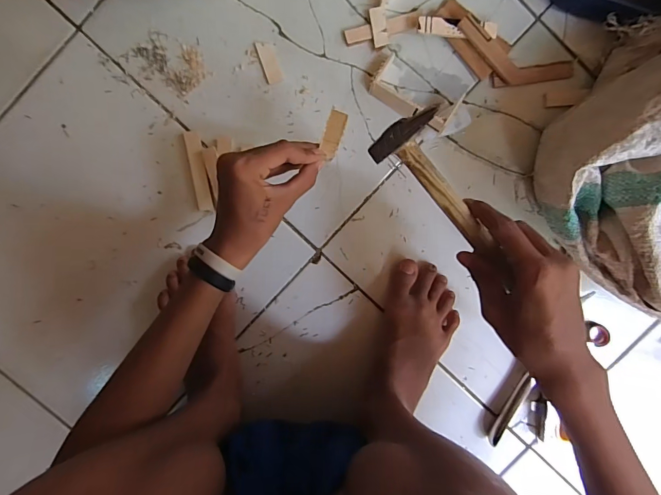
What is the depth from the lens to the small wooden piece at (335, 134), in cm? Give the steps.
Edge pixels: (340, 111), (325, 159)
Physical size across the line of sight ≈ 5.1 cm
Size in the image = √((340 − 325)² + (159 − 111)²) = 50 px
Focal length ≈ 390 px
Depth = focal length × physical size / size in the image = 390 × 5.1 / 50 = 39.8 cm
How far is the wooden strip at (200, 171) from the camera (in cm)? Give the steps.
Edge pixels: (190, 131), (207, 211)
Physical size across the line of sight ≈ 10.3 cm
Size in the image = √((207 − 190)² + (211 − 131)²) = 82 px
Depth = focal length × physical size / size in the image = 390 × 10.3 / 82 = 49.0 cm
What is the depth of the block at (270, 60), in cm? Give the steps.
Edge pixels: (259, 42), (273, 84)
Physical size across the line of sight ≈ 5.5 cm
Size in the image = √((273 − 259)² + (84 − 42)²) = 44 px
Depth = focal length × physical size / size in the image = 390 × 5.5 / 44 = 48.8 cm
